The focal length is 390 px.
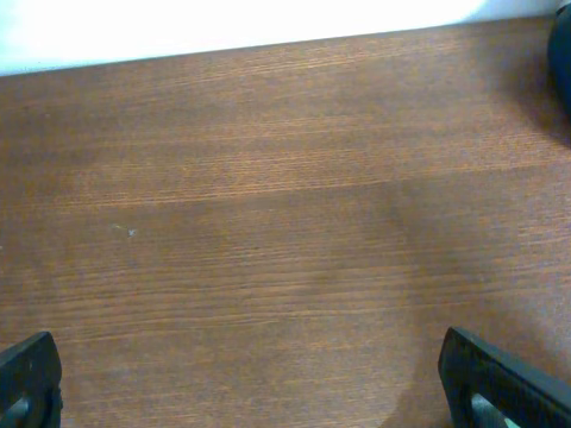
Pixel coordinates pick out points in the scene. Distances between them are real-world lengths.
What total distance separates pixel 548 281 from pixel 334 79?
0.792ft

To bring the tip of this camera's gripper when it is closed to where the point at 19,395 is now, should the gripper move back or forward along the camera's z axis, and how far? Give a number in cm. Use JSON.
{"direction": "back", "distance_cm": 2.0}

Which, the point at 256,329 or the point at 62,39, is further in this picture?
the point at 62,39

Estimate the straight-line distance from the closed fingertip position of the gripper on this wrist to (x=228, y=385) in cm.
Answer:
21.5

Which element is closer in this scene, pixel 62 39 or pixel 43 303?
pixel 43 303

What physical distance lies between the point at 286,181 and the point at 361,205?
6.5cm

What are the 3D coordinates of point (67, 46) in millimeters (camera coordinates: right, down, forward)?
(-198, -152, 333)

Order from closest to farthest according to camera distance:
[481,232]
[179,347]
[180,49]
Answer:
[179,347]
[481,232]
[180,49]

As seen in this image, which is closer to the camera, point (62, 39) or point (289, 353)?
point (289, 353)

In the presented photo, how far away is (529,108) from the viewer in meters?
0.357

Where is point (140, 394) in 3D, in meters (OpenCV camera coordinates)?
(-0.109, 0.136, 0.280)

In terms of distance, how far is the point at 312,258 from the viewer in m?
0.314

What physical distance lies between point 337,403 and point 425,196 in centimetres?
17.8

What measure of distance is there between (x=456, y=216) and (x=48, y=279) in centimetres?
33.9

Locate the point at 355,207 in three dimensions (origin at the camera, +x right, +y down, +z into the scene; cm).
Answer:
(5.7, -0.5, 32.7)

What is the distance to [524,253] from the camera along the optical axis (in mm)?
321

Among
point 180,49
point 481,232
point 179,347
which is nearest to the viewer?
point 179,347

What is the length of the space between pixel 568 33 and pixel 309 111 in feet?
0.721

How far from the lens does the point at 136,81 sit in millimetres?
354

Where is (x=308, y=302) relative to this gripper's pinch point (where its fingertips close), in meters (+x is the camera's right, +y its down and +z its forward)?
(0.027, 0.035, 0.209)

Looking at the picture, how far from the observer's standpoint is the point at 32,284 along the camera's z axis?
29.9 cm

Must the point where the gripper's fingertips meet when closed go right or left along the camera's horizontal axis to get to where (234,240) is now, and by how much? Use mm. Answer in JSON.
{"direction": "left", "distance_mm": 33}

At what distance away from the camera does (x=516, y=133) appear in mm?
350

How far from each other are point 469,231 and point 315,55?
0.207m

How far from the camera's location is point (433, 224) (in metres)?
0.325

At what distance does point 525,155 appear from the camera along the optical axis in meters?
0.344

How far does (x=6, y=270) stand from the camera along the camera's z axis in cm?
30.1
